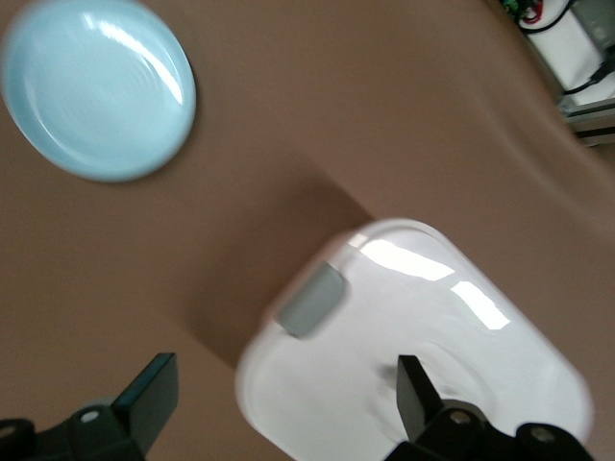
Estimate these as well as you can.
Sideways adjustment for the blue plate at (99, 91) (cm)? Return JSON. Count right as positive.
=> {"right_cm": -22}
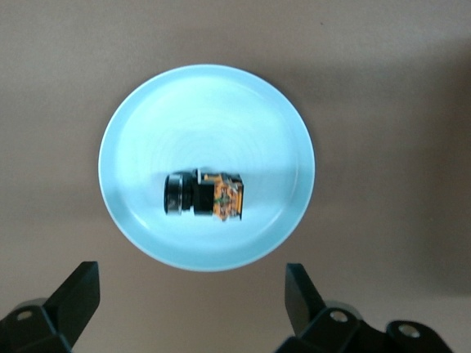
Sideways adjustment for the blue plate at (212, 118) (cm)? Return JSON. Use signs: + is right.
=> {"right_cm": 1}
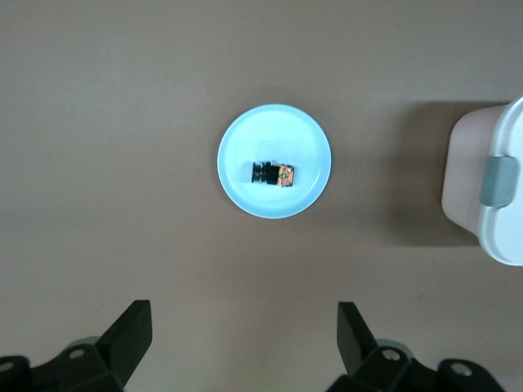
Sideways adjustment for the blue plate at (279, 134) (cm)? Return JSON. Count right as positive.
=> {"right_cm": 3}
